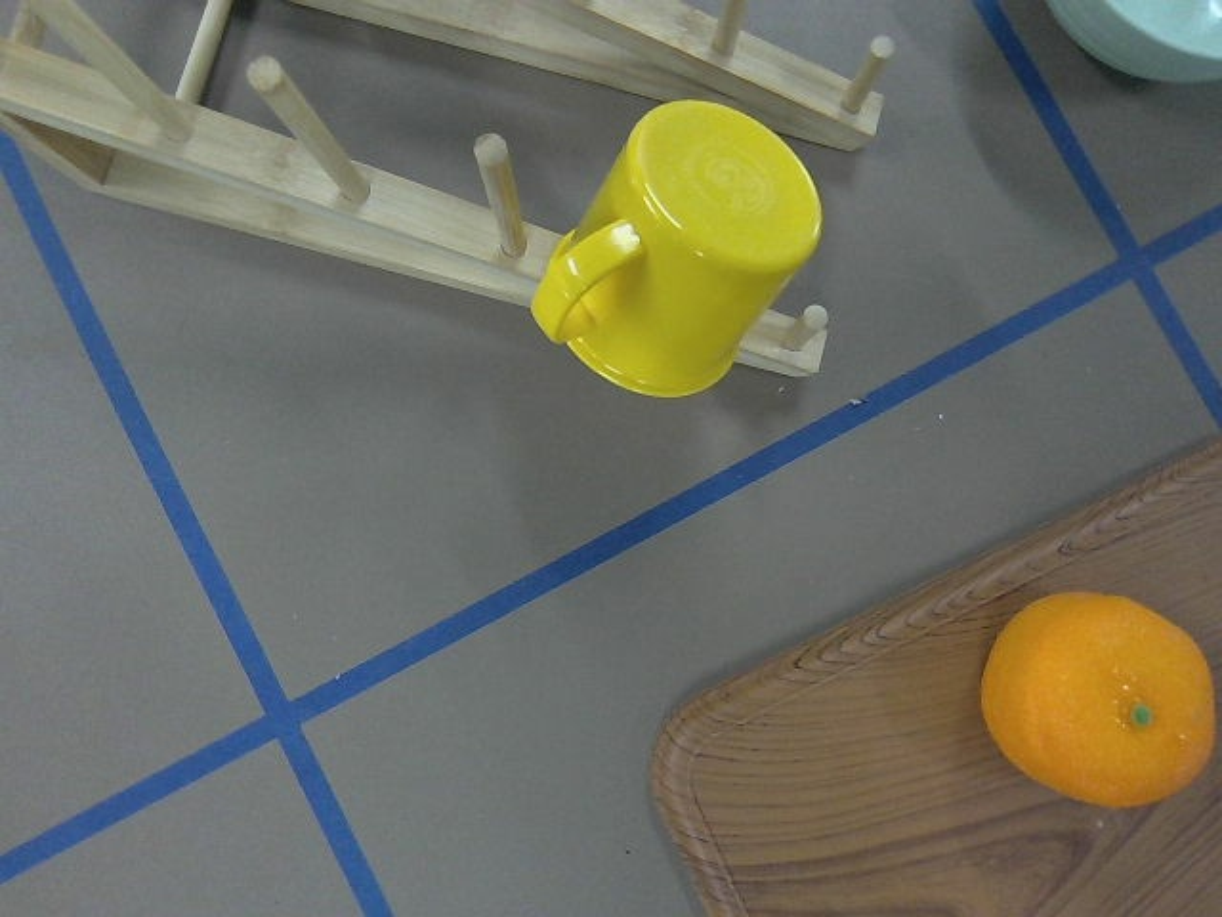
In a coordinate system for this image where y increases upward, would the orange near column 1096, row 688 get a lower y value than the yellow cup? yes
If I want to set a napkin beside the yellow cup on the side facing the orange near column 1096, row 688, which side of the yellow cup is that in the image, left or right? right
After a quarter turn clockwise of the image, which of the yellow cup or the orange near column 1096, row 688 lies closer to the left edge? the orange
